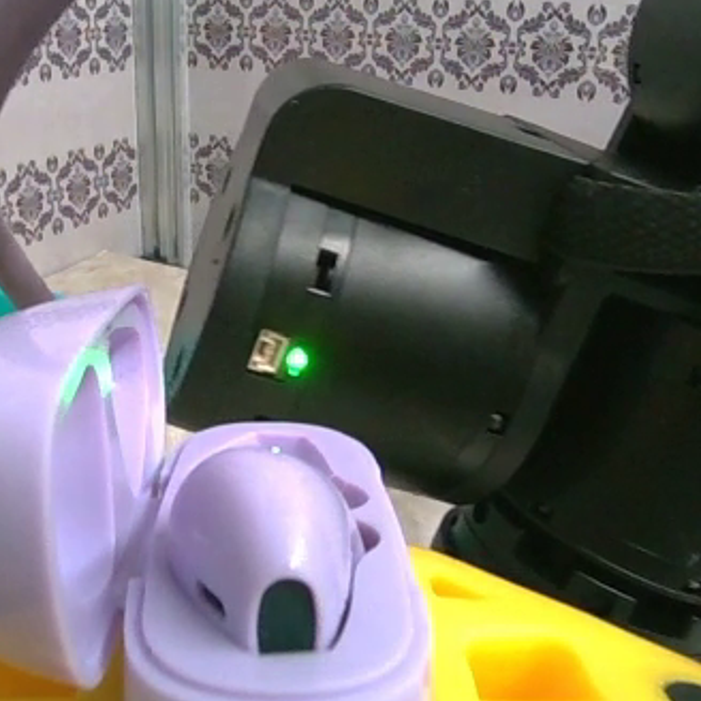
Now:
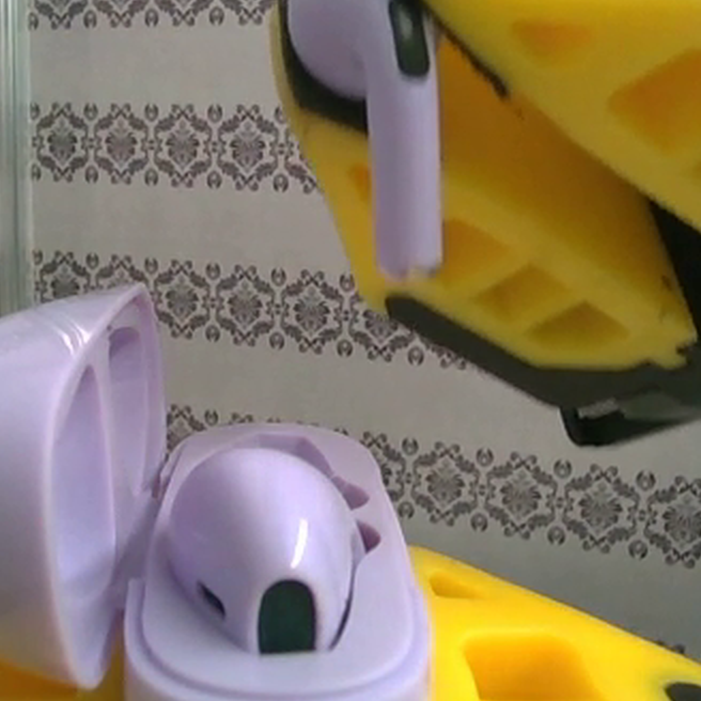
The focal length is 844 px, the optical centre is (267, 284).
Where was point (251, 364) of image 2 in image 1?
hidden
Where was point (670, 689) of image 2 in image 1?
on the gripper
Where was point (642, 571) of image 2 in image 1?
out of view
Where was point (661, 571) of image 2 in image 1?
out of view
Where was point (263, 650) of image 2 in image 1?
on the gripper
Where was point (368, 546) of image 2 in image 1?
on the gripper
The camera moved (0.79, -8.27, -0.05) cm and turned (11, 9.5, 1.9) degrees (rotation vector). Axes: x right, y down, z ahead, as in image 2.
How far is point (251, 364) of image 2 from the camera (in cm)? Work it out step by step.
Same point in image 1: hidden, so can't triangulate
Depth by eye: about 72.9 cm
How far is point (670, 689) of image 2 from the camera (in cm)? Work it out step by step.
Same point in image 1: it moves with the camera, so can't triangulate
Depth by eye: about 6.0 cm
